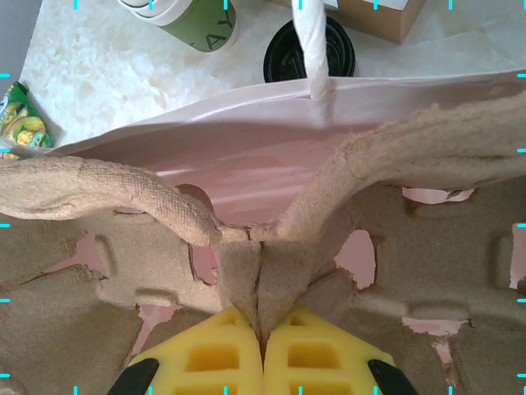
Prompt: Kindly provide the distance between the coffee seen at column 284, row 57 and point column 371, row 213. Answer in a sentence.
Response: The estimated distance from point column 371, row 213 to the coffee seen at column 284, row 57 is 28.4 centimeters.

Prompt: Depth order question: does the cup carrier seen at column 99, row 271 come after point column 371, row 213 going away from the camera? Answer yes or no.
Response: yes

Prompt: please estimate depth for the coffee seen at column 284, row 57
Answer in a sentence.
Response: In this image, the depth of the coffee seen at column 284, row 57 is roughly 33.4 centimeters.

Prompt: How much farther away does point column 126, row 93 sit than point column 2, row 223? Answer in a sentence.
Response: The additional distance from the camera to point column 126, row 93, beyond point column 2, row 223, is 34.6 centimeters.

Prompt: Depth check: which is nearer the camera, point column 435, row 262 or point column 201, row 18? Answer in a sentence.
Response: Comparing how far point column 435, row 262 and point column 201, row 18 are from the camera, the nearer is point column 435, row 262.

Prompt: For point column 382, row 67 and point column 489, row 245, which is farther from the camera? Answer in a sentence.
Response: From the camera's viewpoint, the farther of point column 382, row 67 and point column 489, row 245 is point column 382, row 67.

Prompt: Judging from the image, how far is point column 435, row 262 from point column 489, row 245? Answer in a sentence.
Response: The real-world distance between point column 435, row 262 and point column 489, row 245 is approximately 1.6 centimeters.

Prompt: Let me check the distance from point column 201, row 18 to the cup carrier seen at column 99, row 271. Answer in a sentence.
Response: The distance separating point column 201, row 18 and the cup carrier seen at column 99, row 271 is roughly 28.5 centimeters.

